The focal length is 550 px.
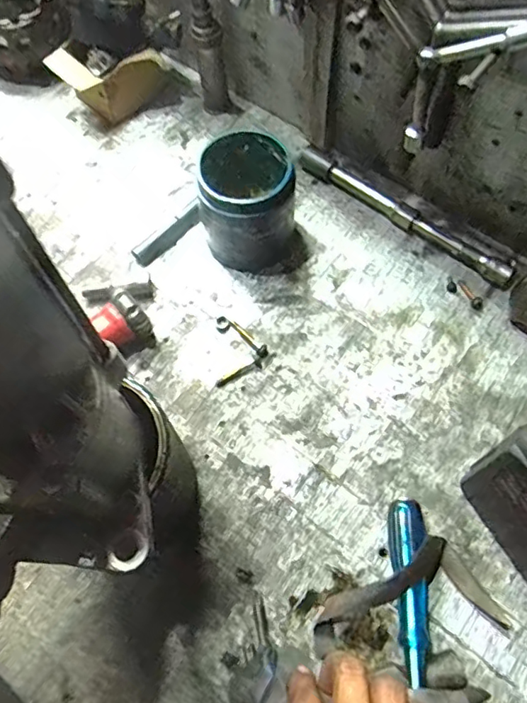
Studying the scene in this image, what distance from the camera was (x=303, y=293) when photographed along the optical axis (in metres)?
0.549

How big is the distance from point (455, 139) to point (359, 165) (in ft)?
0.410

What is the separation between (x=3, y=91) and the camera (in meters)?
0.680

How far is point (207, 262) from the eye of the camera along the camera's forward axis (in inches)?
22.23

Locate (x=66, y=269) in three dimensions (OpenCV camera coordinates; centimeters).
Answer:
(-20.4, -8.5, 57.0)

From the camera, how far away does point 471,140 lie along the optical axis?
49.5 centimetres

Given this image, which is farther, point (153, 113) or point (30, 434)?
point (153, 113)

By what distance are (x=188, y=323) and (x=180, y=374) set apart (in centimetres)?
5.4

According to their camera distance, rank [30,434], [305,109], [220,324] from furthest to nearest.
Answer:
[305,109] > [220,324] > [30,434]

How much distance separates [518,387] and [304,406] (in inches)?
7.69

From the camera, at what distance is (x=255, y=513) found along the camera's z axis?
461 mm

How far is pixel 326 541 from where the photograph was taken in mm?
451

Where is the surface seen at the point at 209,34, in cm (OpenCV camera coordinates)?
(-5.6, -32.8, 56.8)

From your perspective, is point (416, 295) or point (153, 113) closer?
point (416, 295)

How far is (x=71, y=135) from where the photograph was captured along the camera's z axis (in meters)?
0.646

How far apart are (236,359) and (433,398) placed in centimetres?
18.5

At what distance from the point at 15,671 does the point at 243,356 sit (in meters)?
0.312

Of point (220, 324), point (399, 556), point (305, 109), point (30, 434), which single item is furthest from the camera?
point (305, 109)

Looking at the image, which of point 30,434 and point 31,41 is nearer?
point 30,434

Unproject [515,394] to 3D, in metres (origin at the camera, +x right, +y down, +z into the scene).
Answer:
(0.229, 0.039, 0.498)

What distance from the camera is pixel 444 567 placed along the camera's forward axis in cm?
44.0

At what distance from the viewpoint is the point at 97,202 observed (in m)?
0.604

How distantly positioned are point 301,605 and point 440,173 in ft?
1.407
